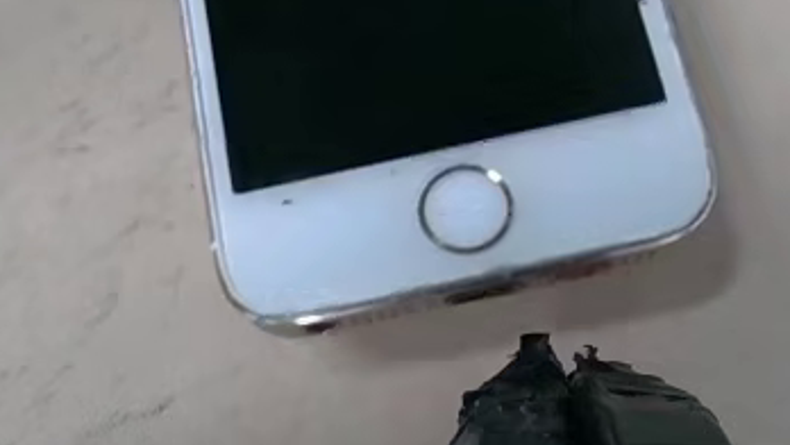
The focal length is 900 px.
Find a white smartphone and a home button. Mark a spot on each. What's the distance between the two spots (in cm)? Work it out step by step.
White smartphone: pixel (446, 98), depth ≈ 10.7 cm
Home button: pixel (466, 210), depth ≈ 10.4 cm
Gap across the image ≈ 1.4 cm
Depth gap = 10.7 - 10.4 = 0.3 cm
Straight-line distance = √(gap across the image² + depth gap²) = √(1.4² + 0.3²) = 1.4 cm
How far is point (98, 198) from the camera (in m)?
0.12
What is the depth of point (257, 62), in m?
0.11
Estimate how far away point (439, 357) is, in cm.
11.5
